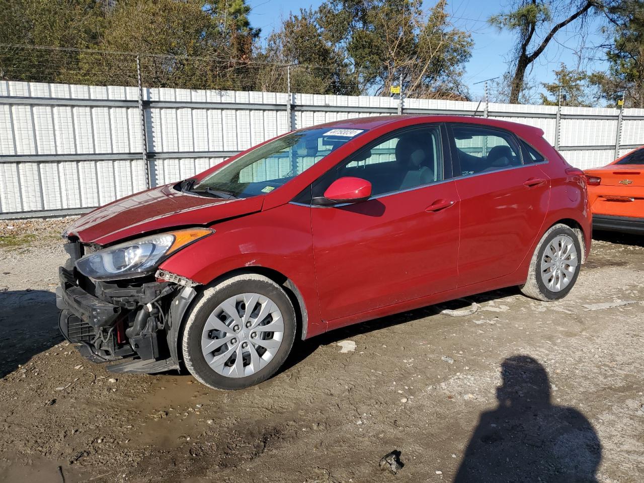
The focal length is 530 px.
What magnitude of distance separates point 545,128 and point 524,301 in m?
10.7

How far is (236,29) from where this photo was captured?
23.4 meters

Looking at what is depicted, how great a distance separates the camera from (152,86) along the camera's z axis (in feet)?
43.9

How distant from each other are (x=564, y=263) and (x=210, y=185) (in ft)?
10.9

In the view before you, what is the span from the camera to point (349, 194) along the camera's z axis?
11.3 ft

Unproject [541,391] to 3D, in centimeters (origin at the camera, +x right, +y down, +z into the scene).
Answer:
(138, 95, 334)

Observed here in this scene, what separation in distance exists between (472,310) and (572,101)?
83.8 ft

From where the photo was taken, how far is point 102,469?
2.60 m

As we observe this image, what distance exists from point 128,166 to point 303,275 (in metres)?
7.29

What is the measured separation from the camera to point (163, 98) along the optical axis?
973 centimetres

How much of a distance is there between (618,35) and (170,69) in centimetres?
1850

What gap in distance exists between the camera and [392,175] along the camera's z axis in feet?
12.9

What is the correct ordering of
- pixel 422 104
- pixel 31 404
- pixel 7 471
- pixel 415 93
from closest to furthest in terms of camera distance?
pixel 7 471
pixel 31 404
pixel 422 104
pixel 415 93

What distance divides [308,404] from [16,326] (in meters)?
2.79

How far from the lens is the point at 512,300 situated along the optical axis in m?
5.09

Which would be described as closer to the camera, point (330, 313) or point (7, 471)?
point (7, 471)

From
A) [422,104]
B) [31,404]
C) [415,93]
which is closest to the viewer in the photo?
[31,404]

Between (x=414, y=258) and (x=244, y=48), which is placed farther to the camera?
(x=244, y=48)

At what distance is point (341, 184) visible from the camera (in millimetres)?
3479

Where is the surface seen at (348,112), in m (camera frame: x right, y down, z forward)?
(0.57, -2.78, 11.43)

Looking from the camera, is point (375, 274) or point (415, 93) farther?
point (415, 93)

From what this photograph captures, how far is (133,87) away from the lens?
9398 millimetres

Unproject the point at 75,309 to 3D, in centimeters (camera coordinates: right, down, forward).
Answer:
(-151, 41, 324)
